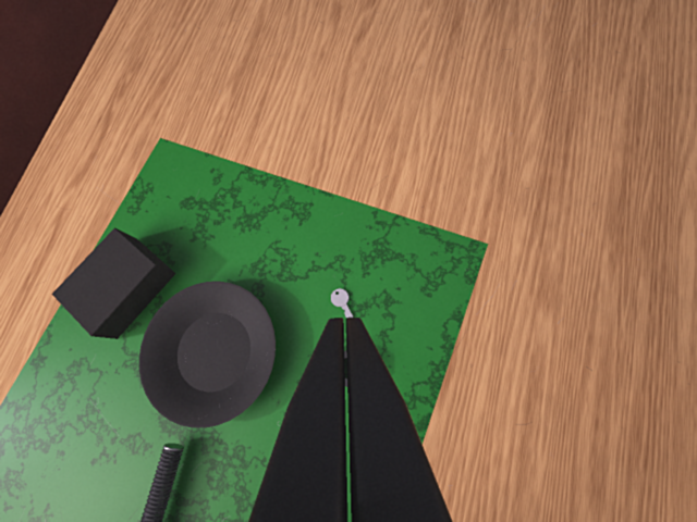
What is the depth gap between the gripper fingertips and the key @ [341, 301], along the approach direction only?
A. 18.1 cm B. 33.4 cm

A.

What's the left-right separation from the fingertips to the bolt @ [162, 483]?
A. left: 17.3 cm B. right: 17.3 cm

A.

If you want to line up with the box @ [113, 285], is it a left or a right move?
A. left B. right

A.

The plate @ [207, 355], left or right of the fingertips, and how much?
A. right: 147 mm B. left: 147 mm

B.

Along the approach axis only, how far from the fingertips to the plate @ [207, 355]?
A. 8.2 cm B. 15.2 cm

B.

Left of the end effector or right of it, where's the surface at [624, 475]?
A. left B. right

B.

